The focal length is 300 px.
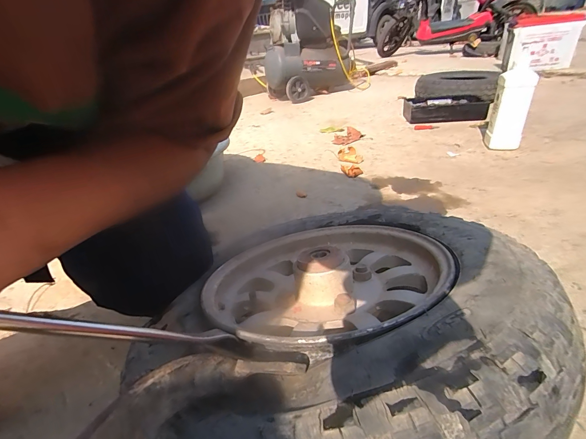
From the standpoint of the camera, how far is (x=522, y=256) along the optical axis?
27.0 centimetres

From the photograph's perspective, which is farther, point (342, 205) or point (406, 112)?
point (406, 112)

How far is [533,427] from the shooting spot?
0.158 meters

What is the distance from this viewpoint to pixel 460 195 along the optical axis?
28.60 inches

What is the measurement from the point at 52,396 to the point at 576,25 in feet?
8.149

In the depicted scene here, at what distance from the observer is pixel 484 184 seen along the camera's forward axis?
755mm

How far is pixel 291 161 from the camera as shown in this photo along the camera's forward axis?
101.2 centimetres

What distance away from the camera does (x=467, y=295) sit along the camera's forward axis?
229 mm

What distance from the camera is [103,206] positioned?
20.6 cm

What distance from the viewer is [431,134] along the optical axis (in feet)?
3.718

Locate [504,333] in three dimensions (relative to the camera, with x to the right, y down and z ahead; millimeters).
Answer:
(131, 71, 188)

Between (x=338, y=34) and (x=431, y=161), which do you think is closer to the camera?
(x=431, y=161)

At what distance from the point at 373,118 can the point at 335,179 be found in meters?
0.647

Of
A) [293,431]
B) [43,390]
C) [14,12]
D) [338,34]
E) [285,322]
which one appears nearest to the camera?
[14,12]

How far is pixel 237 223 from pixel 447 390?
0.660 metres

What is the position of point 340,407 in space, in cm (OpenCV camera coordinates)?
(2.6, 10.3, 16.7)

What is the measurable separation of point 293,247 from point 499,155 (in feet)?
2.568

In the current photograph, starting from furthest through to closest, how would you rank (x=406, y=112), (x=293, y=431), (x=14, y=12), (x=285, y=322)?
1. (x=406, y=112)
2. (x=285, y=322)
3. (x=293, y=431)
4. (x=14, y=12)

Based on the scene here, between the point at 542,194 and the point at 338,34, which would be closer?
the point at 542,194

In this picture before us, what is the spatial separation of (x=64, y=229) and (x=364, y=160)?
0.883 metres

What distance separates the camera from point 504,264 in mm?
261

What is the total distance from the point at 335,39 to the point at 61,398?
80.01 inches

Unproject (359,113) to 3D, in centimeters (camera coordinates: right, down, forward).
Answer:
(32.2, -51.1, 147.0)
